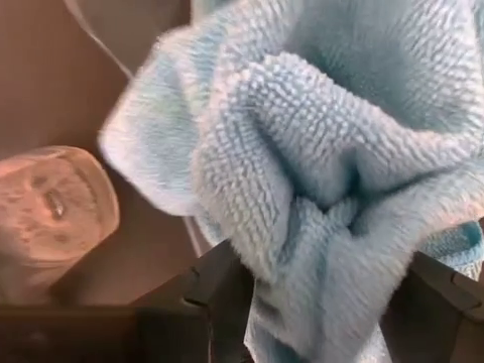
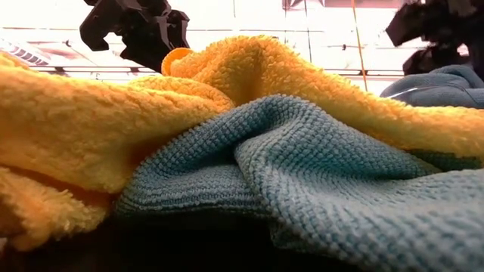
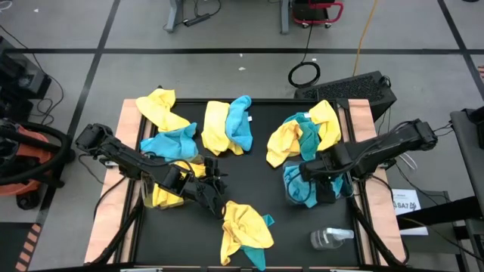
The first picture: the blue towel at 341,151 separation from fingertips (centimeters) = 4
